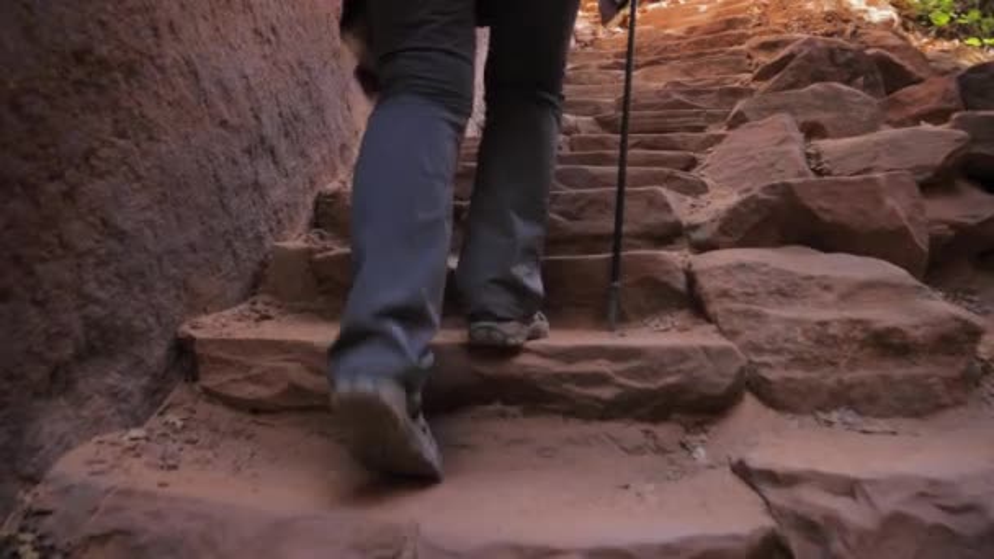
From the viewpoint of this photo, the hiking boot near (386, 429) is 5.0 ft away.
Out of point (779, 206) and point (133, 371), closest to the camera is point (133, 371).
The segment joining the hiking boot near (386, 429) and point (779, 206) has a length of 4.2 ft.
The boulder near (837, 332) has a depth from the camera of 6.3 ft.
